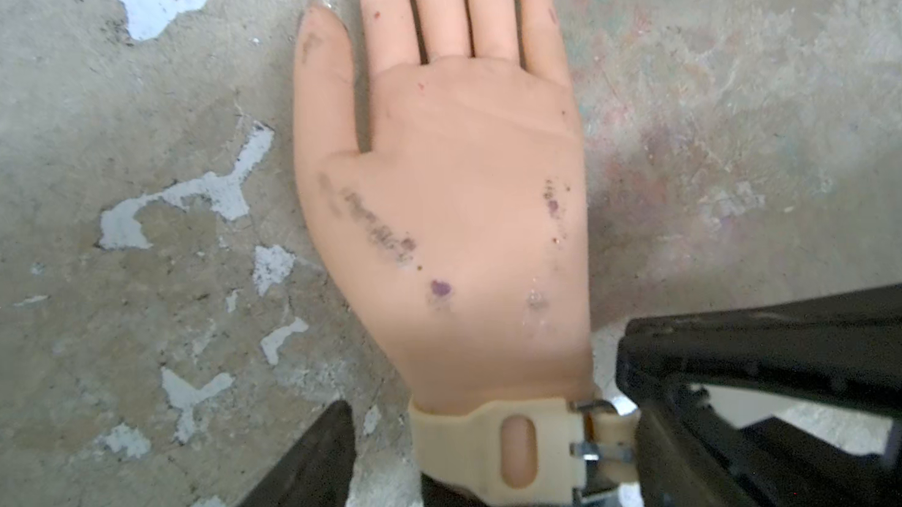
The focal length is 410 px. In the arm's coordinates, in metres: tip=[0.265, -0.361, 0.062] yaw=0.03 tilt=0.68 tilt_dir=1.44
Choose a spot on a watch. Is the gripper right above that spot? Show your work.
Watch: pixel (488, 443)
Spot straight below the gripper: (498, 423)
Error right in the image ≈ -0.002 m
Error up in the image ≈ -0.004 m
Image right, in the arm's axes = (cos(yaw), sin(yaw)) = (cos(0.03), sin(0.03)) = (1.000, 0.030)
Image up, in the arm's axes = (-sin(yaw), cos(yaw)) = (-0.030, 1.000)
Move = error right · image right + error up · image up = -0.002 · (1.000, 0.030) + (-0.004) · (-0.030, 1.000) = (-0.002, -0.004) m
Target = tip + move = (0.265, -0.361) + (-0.002, -0.004) = (0.263, -0.365) m
Distance to move = √((-0.002)² + (-0.004)²) = 0.004 m
Lined up (within 0.02 m)? 0.004 < 0.02, so yes
